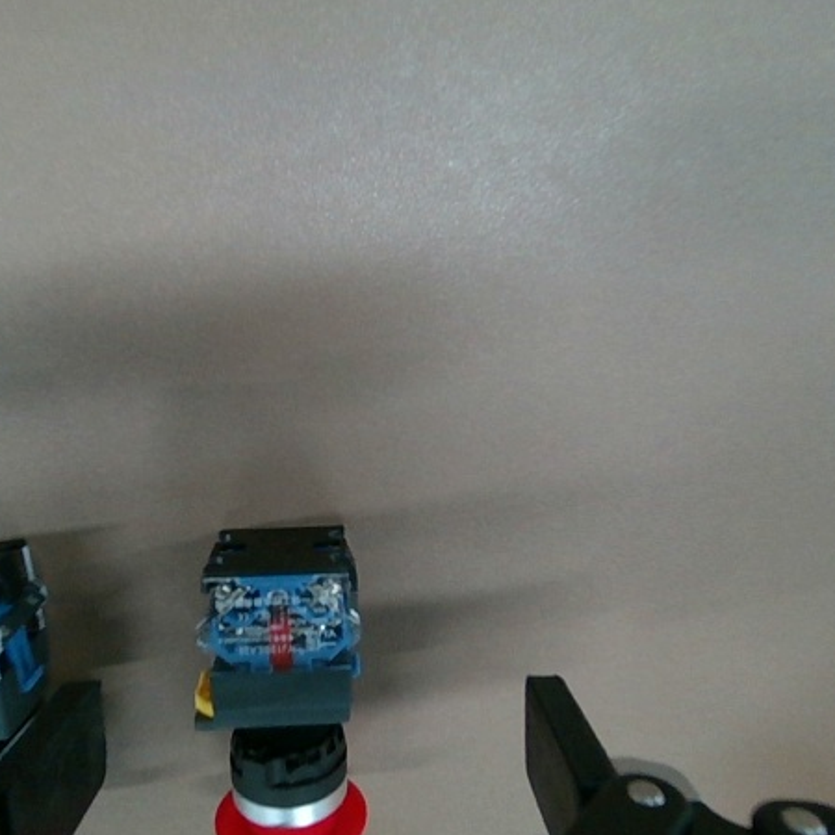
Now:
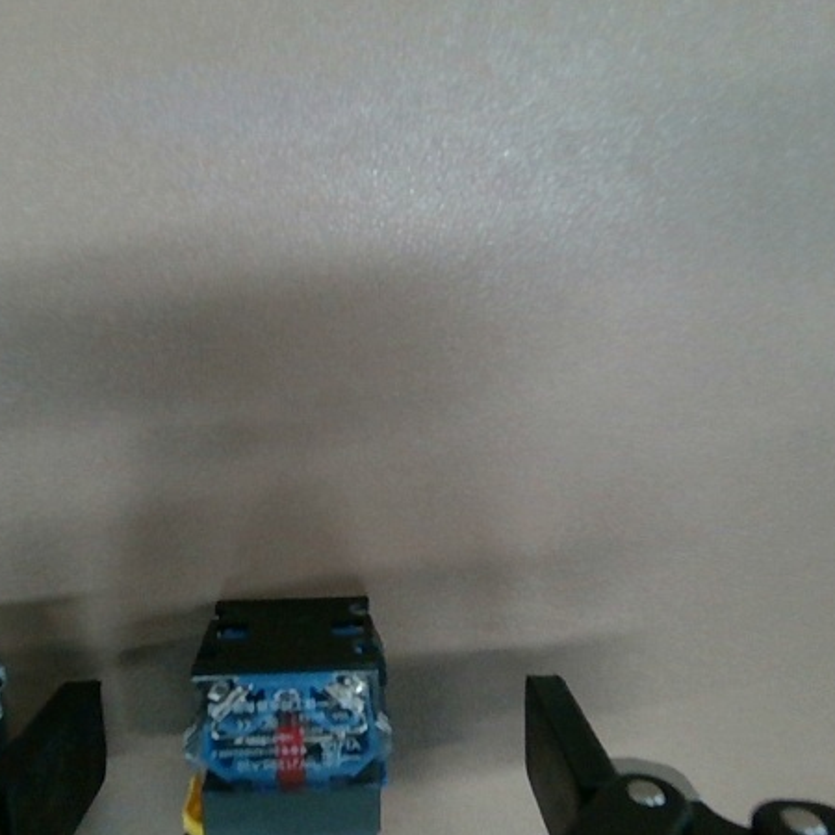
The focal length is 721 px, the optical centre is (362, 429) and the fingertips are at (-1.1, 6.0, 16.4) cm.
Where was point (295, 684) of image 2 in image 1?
[283, 585]
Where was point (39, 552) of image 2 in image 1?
[74, 490]
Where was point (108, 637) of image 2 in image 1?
[132, 559]
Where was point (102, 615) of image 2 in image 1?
[127, 541]
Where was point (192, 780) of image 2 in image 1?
[203, 670]
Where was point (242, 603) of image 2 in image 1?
[241, 530]
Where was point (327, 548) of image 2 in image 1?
[312, 488]
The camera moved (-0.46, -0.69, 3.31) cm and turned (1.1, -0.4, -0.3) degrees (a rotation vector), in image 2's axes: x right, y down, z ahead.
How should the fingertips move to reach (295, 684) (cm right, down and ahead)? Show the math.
Match in image 1: (283, 585)
Lens distortion: small
Corrected for the turn = (283, 585) rotated by (-1.1, 0.4, 0.3) degrees = (287, 599)
Parallax in y = 599 − 684 = -85 px
Pixels from centre = 599 − 429 = 170 px
Depth = (focal length × move down − pixels from centre × move ahead) / parallax = (721 × (-0.69) − 170 × 3.31) / (-85) = (-497.49 − 562.7) / (-85) = -1060.19 / (-85) = 12.5 cm
Right of the camera = (x − centre x) × depth / focal length = (295 − 362) × 12.5 / 721 = -1.2 cm
Down from the camera = (y − centre y) × depth / focal length = (684 − 429) × 12.5 / 721 = 4.4 cm
Offset = (right, down, depth) − fingertips = (-1.2, 4.4, 12.5) − (-1.1, 6.0, 16.4) = (-0.1, -1.6, -3.9) cm
Would closing now pinch that exact spot? no
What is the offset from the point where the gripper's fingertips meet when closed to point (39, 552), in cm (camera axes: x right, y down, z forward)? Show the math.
Match in image 1: (74, 490)
Lens distortion: small
Corrected for the turn = (74, 490) rotated by (-1.1, 0.4, 0.3) degrees = (79, 502)
Parallax in y = 502 − 552 = -50 px
Pixels from centre = 502 − 429 = 73 px
Depth = (focal length × move down − pixels from centre × move ahead) / parallax = (721 × (-0.69) − 73 × 3.31) / (-50) = (-497.49 − 241.63) / (-50) = -739.12 / (-50) = 14.8 cm
Right of the camera = (x − centre x) × depth / focal length = (39 − 362) × 14.8 / 721 = -6.6 cm
Down from the camera = (y − centre y) × depth / focal length = (552 − 429) × 14.8 / 721 = 2.5 cm
Offset = (right, down, depth) − fingertips = (-6.6, 2.5, 14.8) − (-1.1, 6.0, 16.4) = (-5.5, -3.5, -1.6) cm
Would closing now pinch that exact spot? no
